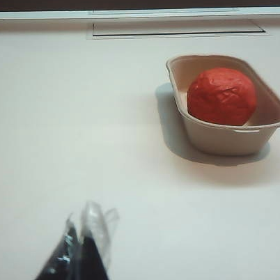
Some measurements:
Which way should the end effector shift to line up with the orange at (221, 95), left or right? From what I can see, right.
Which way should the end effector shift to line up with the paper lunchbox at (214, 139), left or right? From what I can see, right.
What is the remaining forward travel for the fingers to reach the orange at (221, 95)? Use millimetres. It's 240 mm.
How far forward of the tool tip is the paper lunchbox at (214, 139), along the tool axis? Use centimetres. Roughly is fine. Approximately 21 cm.
